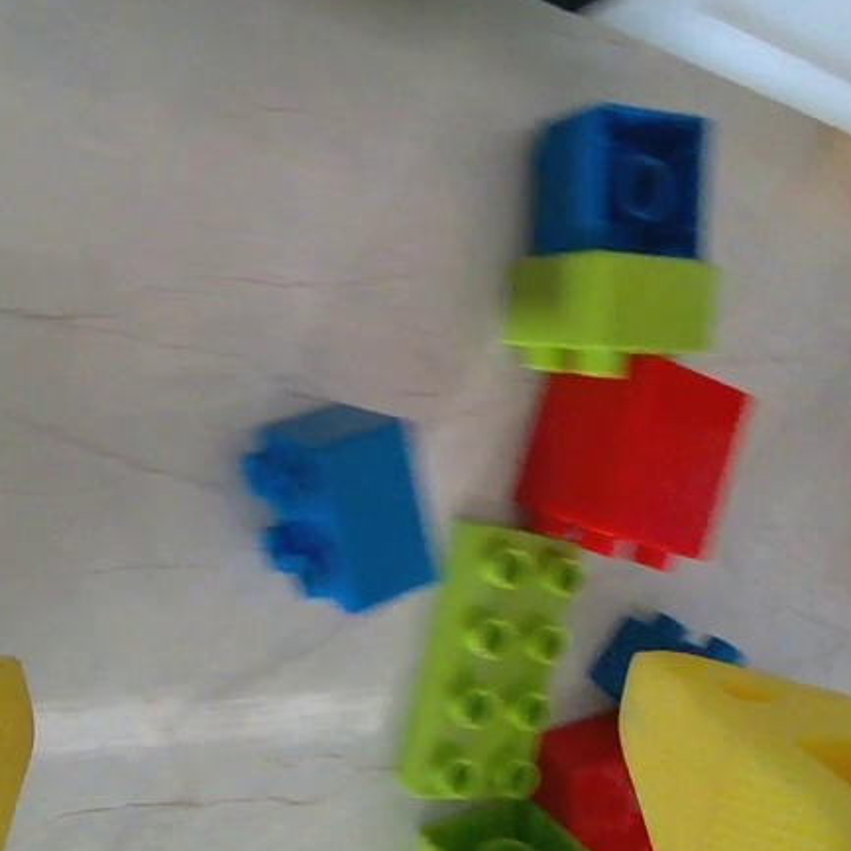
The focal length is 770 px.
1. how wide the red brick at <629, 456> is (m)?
0.043 m
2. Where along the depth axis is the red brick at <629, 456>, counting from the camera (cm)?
15.7 cm
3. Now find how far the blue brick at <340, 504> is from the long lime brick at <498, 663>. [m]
0.070 m
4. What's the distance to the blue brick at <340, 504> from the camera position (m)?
0.132 m
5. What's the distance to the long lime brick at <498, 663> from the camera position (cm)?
17.4 cm
